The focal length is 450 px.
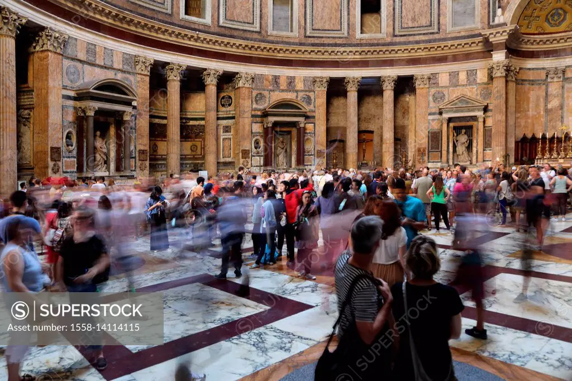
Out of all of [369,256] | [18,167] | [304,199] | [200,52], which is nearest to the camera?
[369,256]

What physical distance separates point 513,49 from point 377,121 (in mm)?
8530

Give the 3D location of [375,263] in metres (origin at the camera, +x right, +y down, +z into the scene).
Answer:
(0.96, 0.79, 4.83)

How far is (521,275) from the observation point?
805cm

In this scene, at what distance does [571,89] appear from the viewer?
24.7 metres

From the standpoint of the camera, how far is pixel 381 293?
3148 millimetres

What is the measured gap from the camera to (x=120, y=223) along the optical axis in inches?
274

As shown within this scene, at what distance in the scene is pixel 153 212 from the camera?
10375 mm

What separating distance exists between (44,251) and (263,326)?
7866mm

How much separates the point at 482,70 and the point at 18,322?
2607 cm

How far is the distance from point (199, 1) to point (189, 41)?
2770mm

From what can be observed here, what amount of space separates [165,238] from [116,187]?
244 centimetres

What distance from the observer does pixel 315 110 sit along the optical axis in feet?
88.0

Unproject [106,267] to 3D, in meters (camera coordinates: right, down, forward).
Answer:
(-1.90, 0.81, 4.75)

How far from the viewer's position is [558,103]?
81.7 feet

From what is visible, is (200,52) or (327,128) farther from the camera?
(327,128)

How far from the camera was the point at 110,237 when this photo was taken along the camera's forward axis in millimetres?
6988

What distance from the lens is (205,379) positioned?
4.48m

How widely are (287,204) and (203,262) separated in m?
2.22

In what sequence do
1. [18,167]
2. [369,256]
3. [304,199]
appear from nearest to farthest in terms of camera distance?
[369,256] < [304,199] < [18,167]

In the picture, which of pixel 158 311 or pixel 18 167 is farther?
pixel 18 167

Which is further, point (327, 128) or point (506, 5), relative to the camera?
point (327, 128)

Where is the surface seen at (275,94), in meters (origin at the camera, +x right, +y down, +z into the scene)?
(-0.64, -5.64, 26.45)
